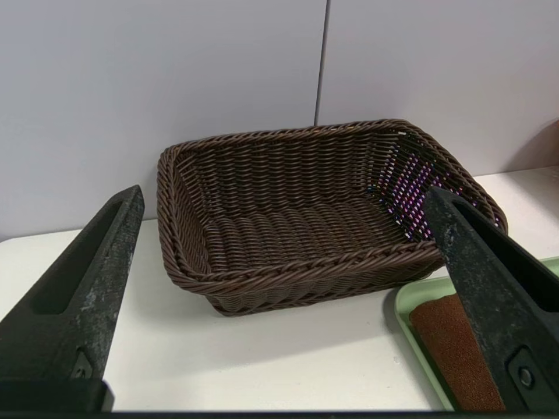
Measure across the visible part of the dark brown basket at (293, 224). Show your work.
Actual size ≈ 29.9 cm
Opposite edges: (159, 235), (482, 188)
Size in pixels = √((482 - 159)² + (235 - 188)²) = 326 px
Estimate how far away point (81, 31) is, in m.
0.328
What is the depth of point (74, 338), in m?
0.071
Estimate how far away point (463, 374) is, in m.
0.284
